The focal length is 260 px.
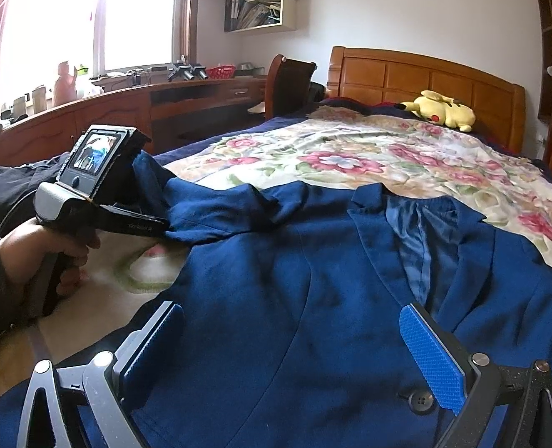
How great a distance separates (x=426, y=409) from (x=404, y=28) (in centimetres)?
190.2

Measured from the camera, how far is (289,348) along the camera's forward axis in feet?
0.505

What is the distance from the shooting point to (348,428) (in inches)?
4.22

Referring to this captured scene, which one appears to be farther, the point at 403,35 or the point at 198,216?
the point at 403,35

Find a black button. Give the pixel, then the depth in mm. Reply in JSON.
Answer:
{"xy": [419, 399], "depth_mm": 118}

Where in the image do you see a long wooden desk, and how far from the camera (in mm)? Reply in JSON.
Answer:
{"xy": [127, 105], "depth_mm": 860}

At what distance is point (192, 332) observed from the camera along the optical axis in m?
0.167

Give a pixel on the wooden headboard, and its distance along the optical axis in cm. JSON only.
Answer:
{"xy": [418, 72], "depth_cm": 121.7}

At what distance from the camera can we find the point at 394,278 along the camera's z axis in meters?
0.230

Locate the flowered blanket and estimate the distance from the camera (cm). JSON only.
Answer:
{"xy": [376, 154], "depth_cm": 65.1}

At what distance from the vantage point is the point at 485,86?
39.82 inches

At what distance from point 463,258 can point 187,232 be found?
31.5 centimetres

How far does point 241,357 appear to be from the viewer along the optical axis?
0.489 feet

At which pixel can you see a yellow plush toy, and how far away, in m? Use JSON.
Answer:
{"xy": [439, 109], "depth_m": 1.085}

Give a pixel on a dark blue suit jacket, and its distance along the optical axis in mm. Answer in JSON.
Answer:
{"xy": [293, 263], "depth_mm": 241}

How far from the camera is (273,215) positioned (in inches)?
11.26

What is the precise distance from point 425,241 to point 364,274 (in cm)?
10.3

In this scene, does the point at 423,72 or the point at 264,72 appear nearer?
the point at 423,72

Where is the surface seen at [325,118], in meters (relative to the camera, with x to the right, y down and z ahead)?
(0.240, -0.522, 1.177)

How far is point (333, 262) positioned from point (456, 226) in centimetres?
19.7

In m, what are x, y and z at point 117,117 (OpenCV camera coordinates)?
(-0.652, -0.437, 0.836)

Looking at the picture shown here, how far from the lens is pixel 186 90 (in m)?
1.154
